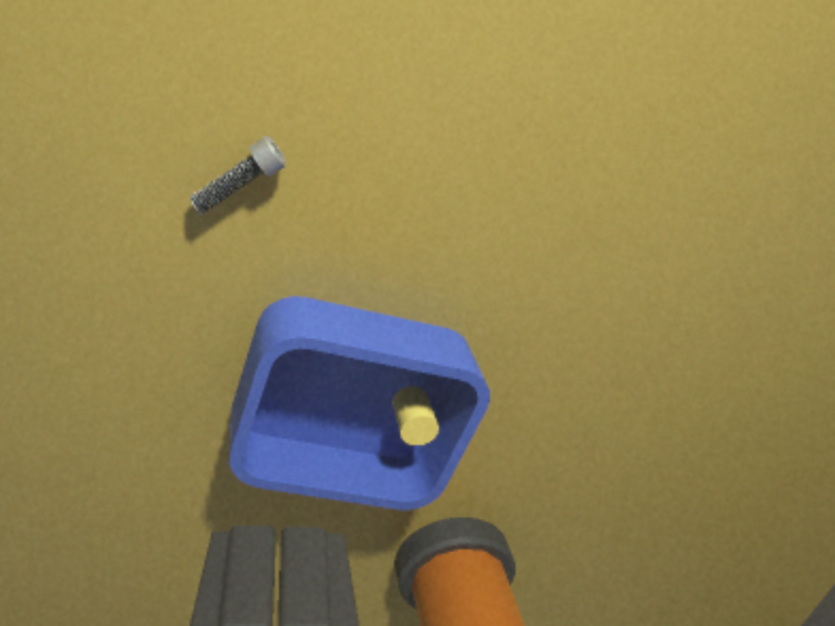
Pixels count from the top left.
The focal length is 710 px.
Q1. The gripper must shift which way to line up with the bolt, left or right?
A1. left

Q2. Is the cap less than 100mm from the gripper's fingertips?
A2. no

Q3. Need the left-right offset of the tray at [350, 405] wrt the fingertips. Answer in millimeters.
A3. right: 35mm

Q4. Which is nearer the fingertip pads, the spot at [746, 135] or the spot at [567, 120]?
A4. the spot at [567, 120]

